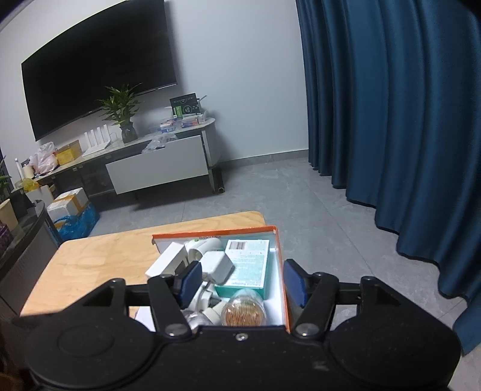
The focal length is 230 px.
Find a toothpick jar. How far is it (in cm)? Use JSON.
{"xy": [243, 313], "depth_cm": 22.5}
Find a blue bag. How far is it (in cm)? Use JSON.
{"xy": [81, 224], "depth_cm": 115.2}
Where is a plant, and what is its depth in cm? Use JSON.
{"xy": [120, 111], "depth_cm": 116.7}
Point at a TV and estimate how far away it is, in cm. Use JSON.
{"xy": [96, 66], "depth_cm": 107.3}
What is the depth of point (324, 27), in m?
0.895
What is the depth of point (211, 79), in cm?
134.5
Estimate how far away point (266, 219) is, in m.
1.126
